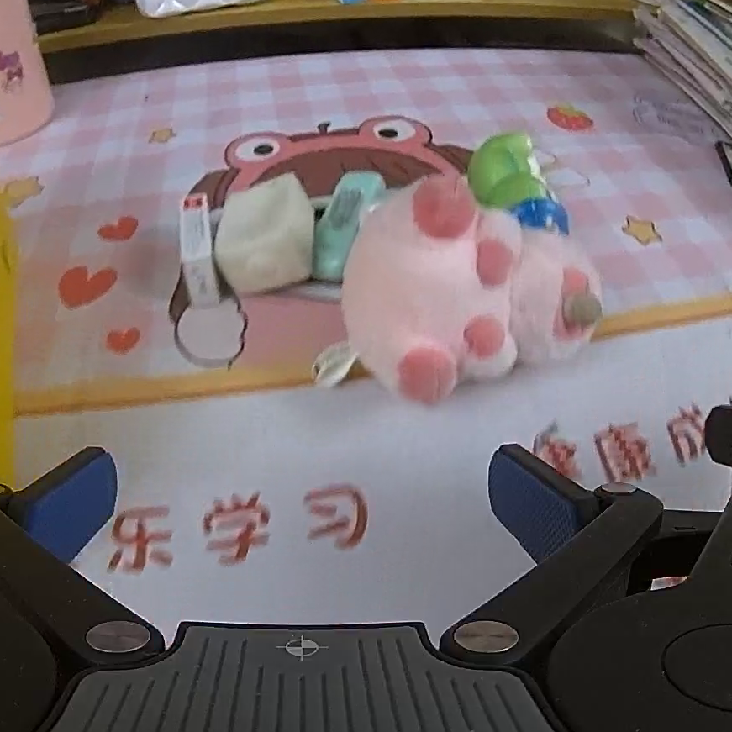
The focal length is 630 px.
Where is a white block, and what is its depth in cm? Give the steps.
Location: (266, 228)
Endpoints: (215, 251), (314, 221)
Size in the image = sqrt((314 - 215)^2 + (251 - 221)^2) = 103 px
Physical size: about 5.0 cm
Depth = focal length * physical size / size in the image = 630 * 5.0 / 103 = 30.6 cm
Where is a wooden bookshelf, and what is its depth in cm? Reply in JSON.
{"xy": [290, 4], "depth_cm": 52.5}
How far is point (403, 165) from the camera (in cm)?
39.0
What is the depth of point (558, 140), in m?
0.410
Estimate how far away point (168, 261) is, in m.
0.332
